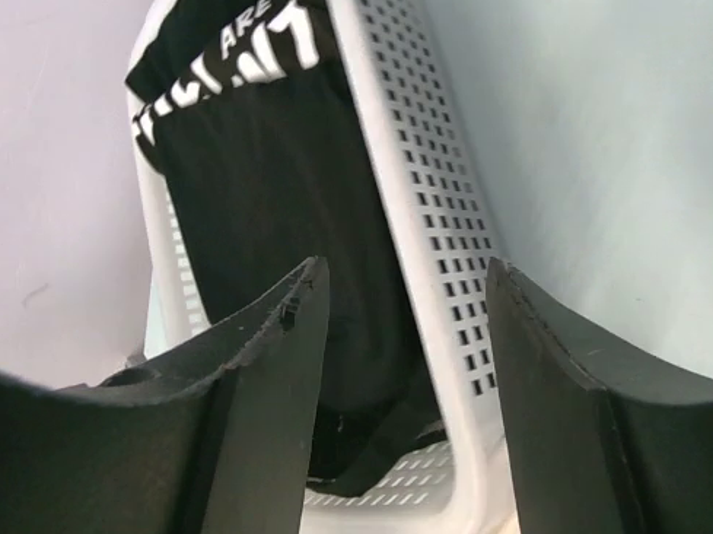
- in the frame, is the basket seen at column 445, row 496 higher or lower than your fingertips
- The basket seen at column 445, row 496 is lower in the frame.
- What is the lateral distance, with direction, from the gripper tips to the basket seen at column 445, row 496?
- It's 1.4 centimeters right.
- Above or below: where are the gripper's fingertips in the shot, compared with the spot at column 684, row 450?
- The gripper's fingertips appear above the spot at column 684, row 450 in the shot.
